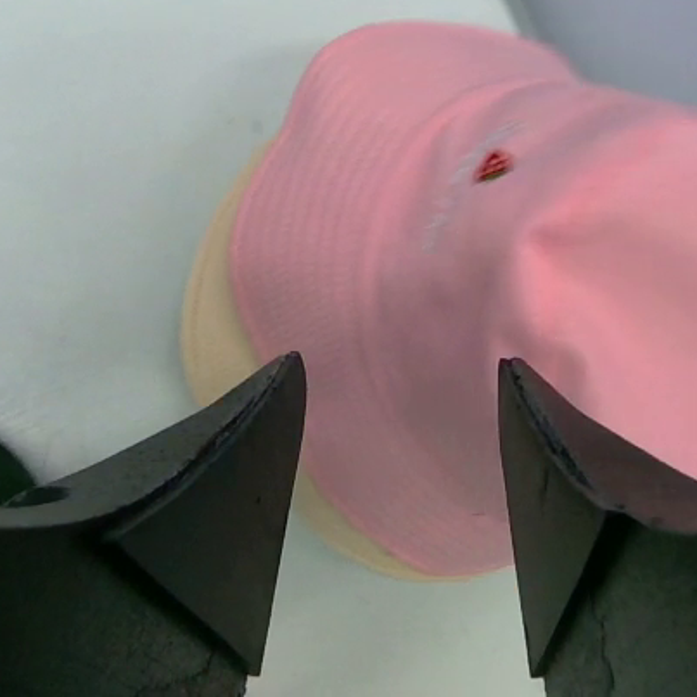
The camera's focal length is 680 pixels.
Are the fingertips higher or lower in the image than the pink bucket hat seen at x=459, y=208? Lower
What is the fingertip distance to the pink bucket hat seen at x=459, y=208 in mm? 75 millimeters
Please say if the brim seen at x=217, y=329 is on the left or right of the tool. Left
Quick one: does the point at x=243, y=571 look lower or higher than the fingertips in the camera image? Lower
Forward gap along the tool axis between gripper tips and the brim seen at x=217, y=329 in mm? 87 millimeters
